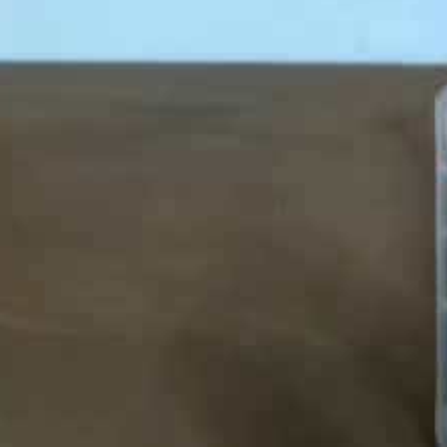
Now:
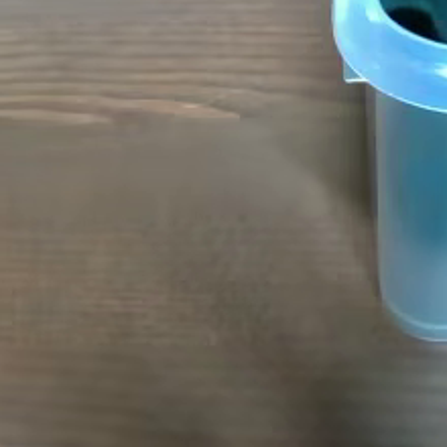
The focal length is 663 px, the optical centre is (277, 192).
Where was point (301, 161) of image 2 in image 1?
[405, 395]
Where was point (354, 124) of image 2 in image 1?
hidden
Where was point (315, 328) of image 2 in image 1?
out of view
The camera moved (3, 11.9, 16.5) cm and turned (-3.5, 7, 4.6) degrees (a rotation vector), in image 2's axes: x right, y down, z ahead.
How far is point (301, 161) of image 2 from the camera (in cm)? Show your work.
Match in image 1: (405, 395)
Lens distortion: small
With the camera's turn undone = (405, 395) rotated by (3.5, -7, -4.6) degrees = (335, 341)
Shift in y = 341 - 161 = 180 px
Pixels from centre = 341 - 192 = 149 px
Depth = (focal length × move down - pixels from centre × move ahead) / shift = (663 × 11.9 - 149 × 16.5) / 180 = (7889.7 - 2458.5) / 180 = 5431.2 / 180 = 30.2 cm
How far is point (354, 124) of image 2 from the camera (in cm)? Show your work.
Match in image 1: hidden, so can't triangulate
Estimated depth ≈ 31.1 cm
